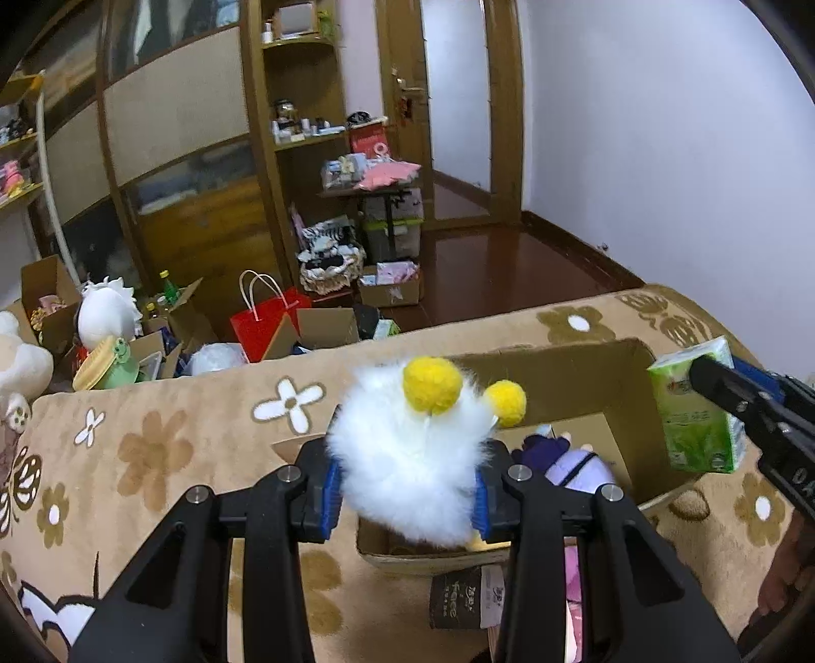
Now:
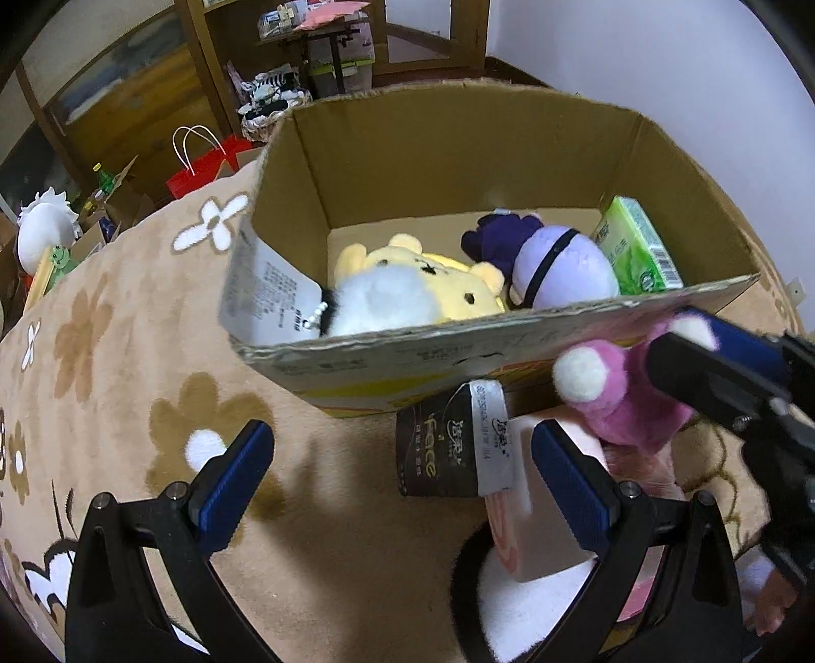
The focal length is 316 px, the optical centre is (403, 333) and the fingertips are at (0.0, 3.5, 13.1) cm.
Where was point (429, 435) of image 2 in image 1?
[454, 593]
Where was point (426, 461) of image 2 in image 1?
[450, 608]
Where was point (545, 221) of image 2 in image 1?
[572, 442]
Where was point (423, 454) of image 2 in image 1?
[449, 603]
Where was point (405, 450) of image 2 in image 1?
[437, 601]
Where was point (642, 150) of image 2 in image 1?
[637, 367]
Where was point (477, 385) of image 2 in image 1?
[486, 568]
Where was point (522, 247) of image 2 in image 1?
[550, 468]
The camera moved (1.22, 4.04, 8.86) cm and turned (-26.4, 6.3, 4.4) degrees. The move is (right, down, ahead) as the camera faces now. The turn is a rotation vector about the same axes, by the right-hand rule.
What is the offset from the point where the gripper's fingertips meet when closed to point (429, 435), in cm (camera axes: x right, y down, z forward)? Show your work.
Same point in image 1: (454, 593)
Lens distortion: too large to triangulate
Depth ≈ 13.3 cm
Right of the camera ≈ 1.2 cm
Down from the camera ≈ 4.5 cm
Offset = (right, down, depth) - fingertips = (1.2, 4.5, 13.3) - (0.0, 3.5, 13.1) = (1.2, 1.0, 0.2) cm
Is that point where the fingertips would close? yes
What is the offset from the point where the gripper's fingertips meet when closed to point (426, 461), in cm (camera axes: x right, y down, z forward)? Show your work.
Same point in image 1: (450, 608)
Lens distortion: too large to triangulate
Depth ≈ 13.0 cm
Right of the camera ≈ 1.0 cm
Down from the camera ≈ 5.6 cm
Offset = (right, down, depth) - fingertips = (1.0, 5.6, 13.0) - (0.0, 3.5, 13.1) = (1.0, 2.1, -0.1) cm
Is that point where the fingertips would close? no
